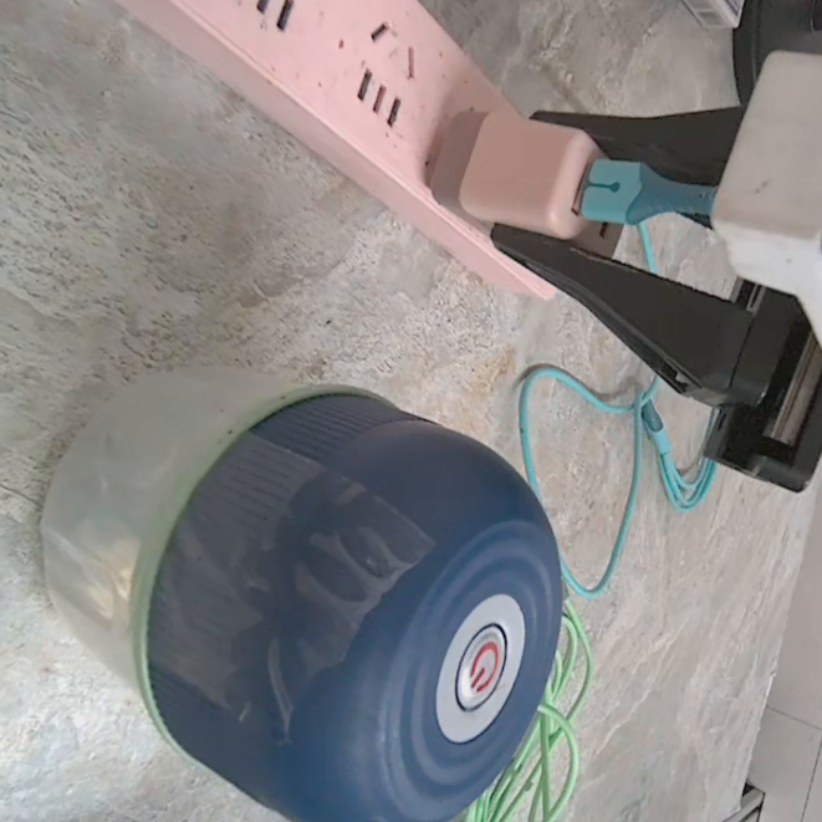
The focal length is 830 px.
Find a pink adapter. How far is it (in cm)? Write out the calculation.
Position in the image: (510, 172)
Endpoints: (467, 161), (583, 186)
Apparent size = sqrt((583 - 467)**2 + (186 - 161)**2) = 119 px
True size ~ 3.6 cm
Depth = focal length * true size / apparent size = 830 * 3.6 / 119 = 25.1 cm
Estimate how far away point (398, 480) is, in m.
0.158
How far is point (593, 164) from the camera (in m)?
0.257
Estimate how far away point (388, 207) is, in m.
0.275
